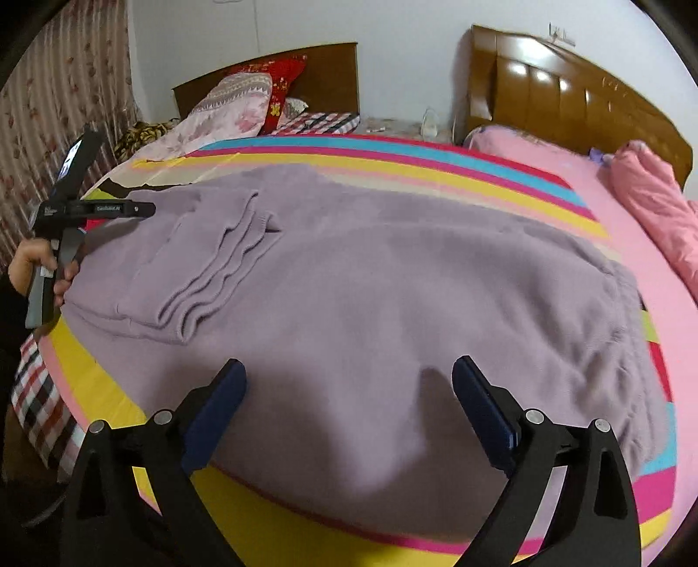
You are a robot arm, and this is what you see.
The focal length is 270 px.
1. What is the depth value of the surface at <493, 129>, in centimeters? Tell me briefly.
Seen from the camera, the surface at <493, 129> lies at a depth of 91.7 cm.
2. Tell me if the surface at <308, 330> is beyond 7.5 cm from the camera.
Yes
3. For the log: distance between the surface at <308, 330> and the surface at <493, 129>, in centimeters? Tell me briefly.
The surface at <308, 330> and the surface at <493, 129> sit about 124.4 cm from each other.
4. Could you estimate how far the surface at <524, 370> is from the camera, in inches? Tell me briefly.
In camera coordinates, the surface at <524, 370> has a depth of 4.8 in.
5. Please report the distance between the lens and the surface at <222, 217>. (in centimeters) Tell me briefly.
The estimated depth of the surface at <222, 217> from the camera is 19.9 cm.
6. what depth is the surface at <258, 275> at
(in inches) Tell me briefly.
Relative to the camera, the surface at <258, 275> sits at a depth of 7.3 in.
